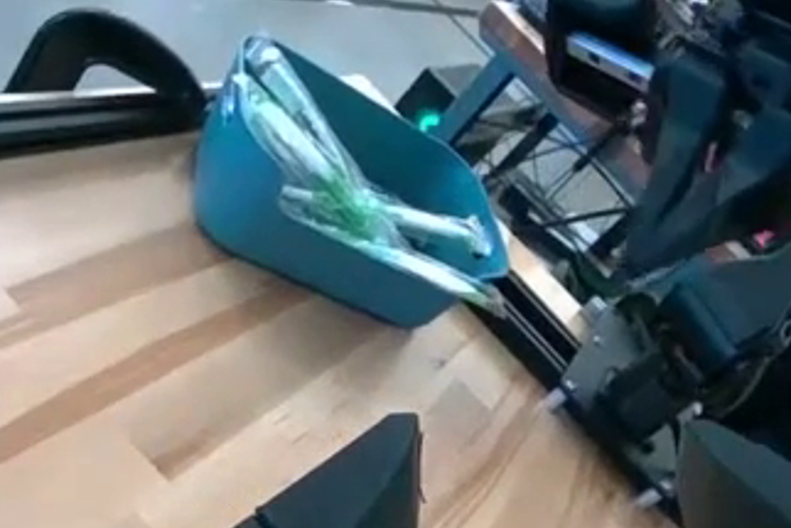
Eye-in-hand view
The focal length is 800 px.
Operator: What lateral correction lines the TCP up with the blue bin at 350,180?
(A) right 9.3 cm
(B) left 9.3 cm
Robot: B
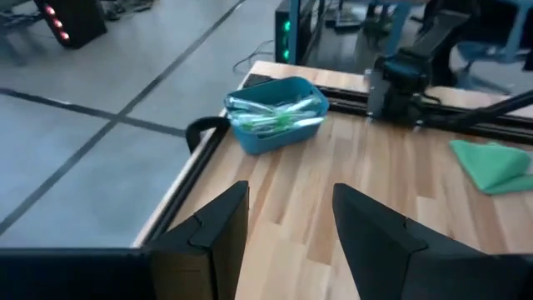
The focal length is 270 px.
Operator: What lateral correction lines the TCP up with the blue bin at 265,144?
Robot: left 1.9 cm
